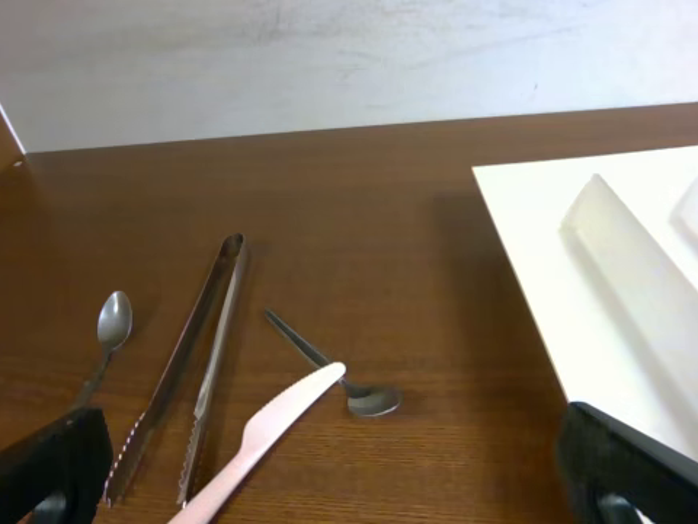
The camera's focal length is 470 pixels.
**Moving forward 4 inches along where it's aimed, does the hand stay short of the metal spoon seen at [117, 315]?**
yes

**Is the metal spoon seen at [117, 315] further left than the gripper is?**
yes

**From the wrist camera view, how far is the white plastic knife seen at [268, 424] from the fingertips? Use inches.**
Looks like 7.6 inches.

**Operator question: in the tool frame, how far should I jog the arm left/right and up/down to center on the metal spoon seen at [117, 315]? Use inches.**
The in-plane displacement from the gripper axis to the metal spoon seen at [117, 315] amounts to 6.3 inches to the left and 4.5 inches down.

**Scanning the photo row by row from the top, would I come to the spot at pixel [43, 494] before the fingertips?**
No.

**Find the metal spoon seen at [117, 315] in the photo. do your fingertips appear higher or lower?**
In the photo, the fingertips appear lower than the metal spoon seen at [117, 315].

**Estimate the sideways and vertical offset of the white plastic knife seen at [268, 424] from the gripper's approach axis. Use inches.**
Move 1.5 inches to the left and 5.2 inches down.

